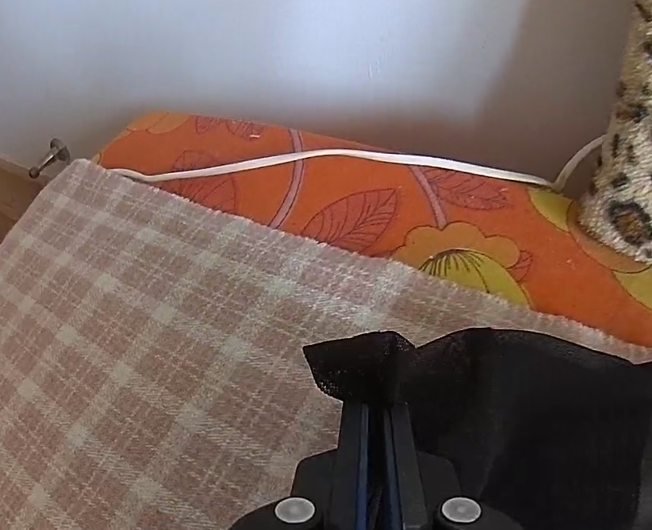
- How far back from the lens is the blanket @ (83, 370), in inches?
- 8.6 in
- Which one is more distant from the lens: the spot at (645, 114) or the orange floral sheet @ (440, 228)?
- The orange floral sheet @ (440, 228)
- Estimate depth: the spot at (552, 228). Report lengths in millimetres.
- 236 mm
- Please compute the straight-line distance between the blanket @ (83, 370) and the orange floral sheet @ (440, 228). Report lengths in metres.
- 0.195 m
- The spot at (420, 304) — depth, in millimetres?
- 214 mm
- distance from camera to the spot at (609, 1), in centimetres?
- 21.0 cm
